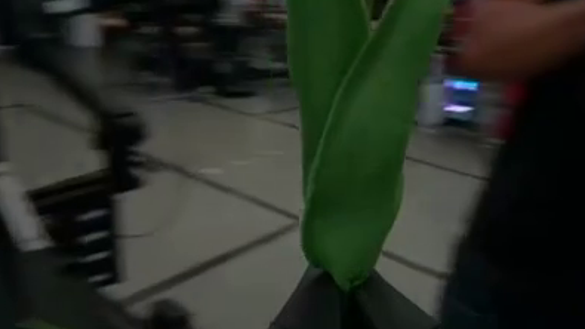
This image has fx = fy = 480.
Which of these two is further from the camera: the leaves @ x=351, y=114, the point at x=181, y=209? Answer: point at x=181, y=209
